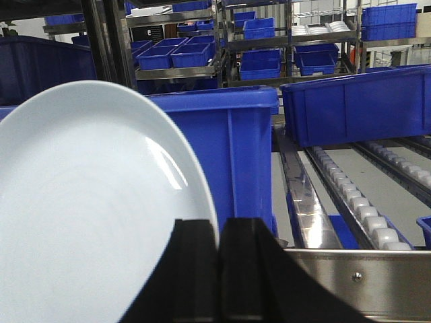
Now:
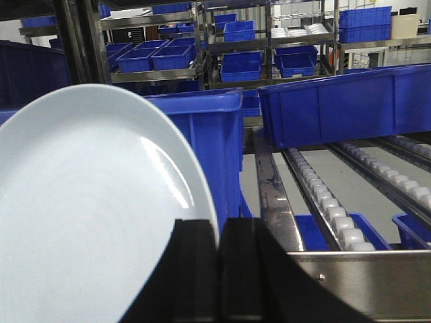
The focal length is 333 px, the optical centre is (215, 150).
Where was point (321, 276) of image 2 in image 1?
[358, 274]
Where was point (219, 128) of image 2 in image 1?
[256, 124]
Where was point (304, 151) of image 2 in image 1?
[328, 150]
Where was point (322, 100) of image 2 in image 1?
[348, 98]
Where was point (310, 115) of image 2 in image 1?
[335, 113]
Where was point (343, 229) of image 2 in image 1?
[376, 228]
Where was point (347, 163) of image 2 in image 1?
[373, 162]
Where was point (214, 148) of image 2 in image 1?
[251, 144]
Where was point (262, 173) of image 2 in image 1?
[289, 171]
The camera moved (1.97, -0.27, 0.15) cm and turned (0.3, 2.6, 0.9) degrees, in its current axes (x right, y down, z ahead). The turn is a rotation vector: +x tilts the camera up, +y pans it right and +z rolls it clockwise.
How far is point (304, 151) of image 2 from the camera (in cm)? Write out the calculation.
In image 1: (328, 150)
Lens distortion: small
With the camera's turn undone = (328, 150) rotated by (-0.3, -2.6, -0.9) degrees = (311, 150)
Disparity in x = 311 - 304 = 7 px, too small to triangulate
Depth by eye ≈ 92.6 cm
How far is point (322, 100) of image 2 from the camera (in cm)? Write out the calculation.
In image 1: (348, 98)
Lens distortion: small
With the camera's turn undone = (348, 98) rotated by (-0.3, -2.6, -0.9) degrees = (330, 99)
Disparity in x = 330 - 322 = 8 px, too small to triangulate
Depth by eye ≈ 88.4 cm
